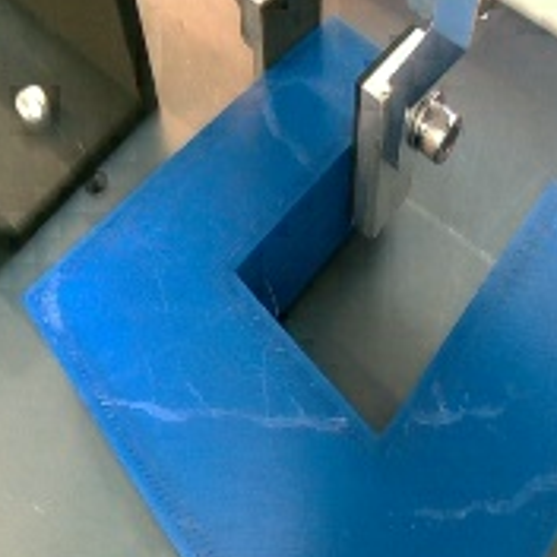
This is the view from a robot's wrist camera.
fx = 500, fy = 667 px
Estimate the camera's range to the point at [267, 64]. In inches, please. 5.3
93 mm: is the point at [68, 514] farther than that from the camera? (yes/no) Yes
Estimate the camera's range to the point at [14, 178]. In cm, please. 15.6
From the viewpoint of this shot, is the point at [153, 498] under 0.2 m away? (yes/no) Yes
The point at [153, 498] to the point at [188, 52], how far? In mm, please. 135
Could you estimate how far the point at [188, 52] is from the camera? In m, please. 0.187
